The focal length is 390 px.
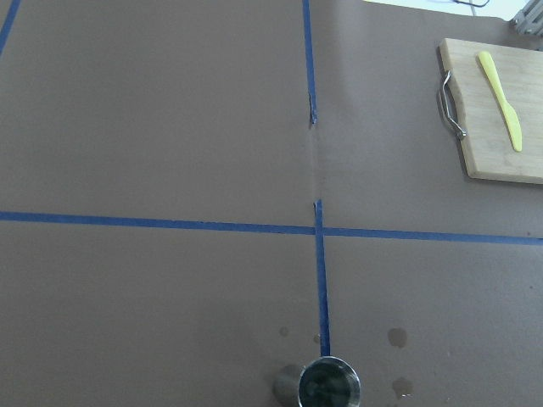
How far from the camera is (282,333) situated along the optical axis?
1.340 ft

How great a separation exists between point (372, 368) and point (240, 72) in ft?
1.312

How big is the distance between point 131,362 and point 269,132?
12.01 inches

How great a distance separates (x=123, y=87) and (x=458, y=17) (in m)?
0.548

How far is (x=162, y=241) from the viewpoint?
426 mm

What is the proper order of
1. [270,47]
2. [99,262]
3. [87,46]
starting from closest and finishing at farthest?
[99,262], [87,46], [270,47]

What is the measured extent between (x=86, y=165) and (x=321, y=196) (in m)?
0.273

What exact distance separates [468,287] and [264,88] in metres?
0.357

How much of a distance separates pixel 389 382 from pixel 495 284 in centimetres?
18.4

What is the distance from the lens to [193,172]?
1.525 ft

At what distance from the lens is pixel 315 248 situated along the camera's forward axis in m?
0.452

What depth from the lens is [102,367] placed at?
369mm

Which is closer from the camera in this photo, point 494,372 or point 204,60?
point 494,372

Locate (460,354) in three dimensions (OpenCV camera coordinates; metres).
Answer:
(0.206, 0.163, 0.430)

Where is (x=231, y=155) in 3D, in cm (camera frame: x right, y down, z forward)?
(-5.0, -6.1, 48.2)

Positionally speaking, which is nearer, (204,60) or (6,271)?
(6,271)

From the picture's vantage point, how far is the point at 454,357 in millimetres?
428

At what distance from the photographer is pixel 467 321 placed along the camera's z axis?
0.447 meters

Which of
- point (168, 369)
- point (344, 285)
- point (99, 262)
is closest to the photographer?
point (168, 369)

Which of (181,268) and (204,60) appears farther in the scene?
(204,60)

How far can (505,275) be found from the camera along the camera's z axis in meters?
0.479

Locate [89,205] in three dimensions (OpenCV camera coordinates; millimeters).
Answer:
(-198, 0, 429)

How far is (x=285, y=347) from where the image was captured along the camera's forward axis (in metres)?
0.403
